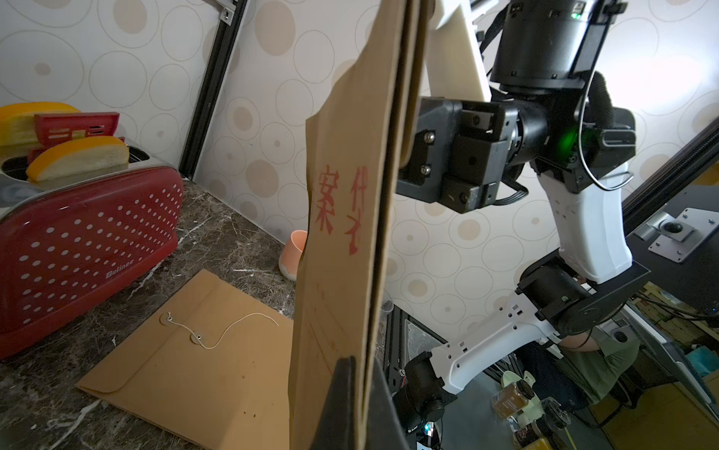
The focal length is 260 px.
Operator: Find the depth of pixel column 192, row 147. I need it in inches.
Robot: 28.4 in
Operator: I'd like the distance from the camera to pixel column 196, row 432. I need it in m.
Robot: 0.332 m
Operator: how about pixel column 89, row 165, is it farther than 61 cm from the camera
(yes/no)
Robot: no
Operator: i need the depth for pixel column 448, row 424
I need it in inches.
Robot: 22.7 in
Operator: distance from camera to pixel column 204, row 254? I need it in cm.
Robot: 55.4 cm
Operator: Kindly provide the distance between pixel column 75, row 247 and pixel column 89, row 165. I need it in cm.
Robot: 9.2 cm
